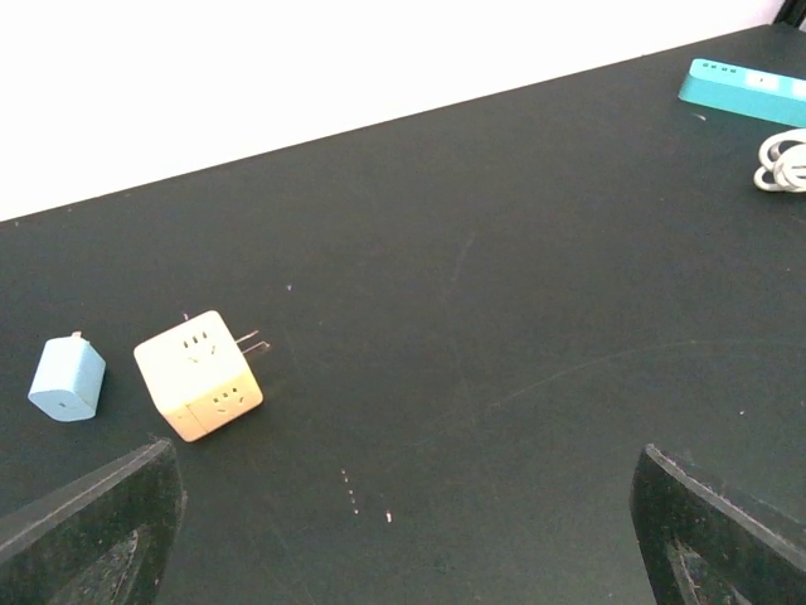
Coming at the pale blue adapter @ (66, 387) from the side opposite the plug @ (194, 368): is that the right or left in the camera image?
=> left
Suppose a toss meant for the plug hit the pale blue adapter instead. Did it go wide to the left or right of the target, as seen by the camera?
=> left
